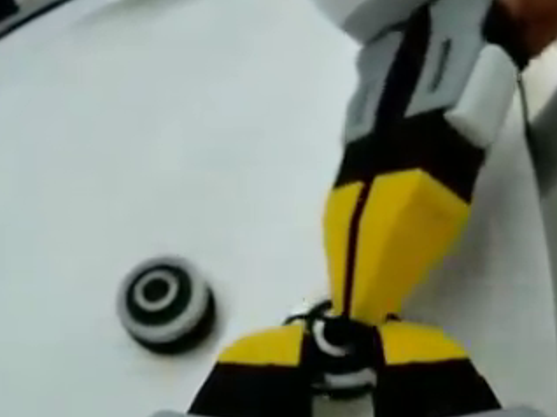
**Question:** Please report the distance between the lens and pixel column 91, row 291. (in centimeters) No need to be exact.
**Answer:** 18 centimeters

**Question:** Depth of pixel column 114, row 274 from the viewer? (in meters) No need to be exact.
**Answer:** 0.18 meters

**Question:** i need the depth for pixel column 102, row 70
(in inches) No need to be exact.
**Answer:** 16 inches

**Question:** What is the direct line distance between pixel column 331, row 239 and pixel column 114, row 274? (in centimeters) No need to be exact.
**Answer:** 12 centimeters

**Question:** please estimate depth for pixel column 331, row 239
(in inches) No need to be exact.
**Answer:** 5 inches

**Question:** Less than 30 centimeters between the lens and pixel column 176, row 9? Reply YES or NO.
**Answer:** NO

